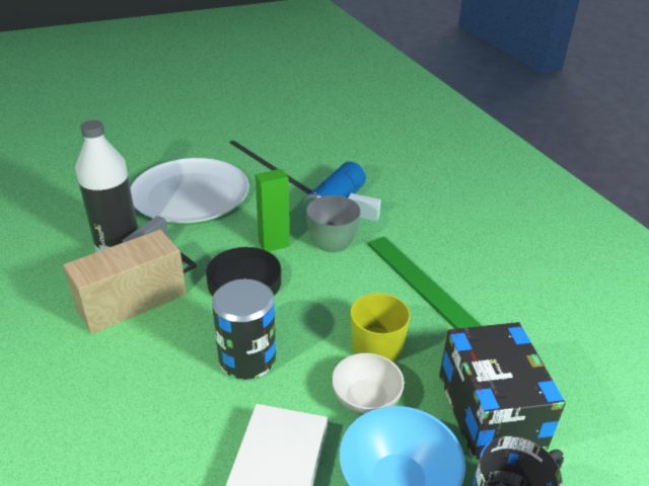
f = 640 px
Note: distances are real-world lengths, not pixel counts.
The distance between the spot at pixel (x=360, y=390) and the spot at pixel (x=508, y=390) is 18.5 cm.
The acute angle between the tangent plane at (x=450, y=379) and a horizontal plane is 90 degrees.
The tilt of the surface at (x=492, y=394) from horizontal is 0 degrees.
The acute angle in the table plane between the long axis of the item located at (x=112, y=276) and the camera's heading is 53 degrees.
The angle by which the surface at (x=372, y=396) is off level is 0 degrees.
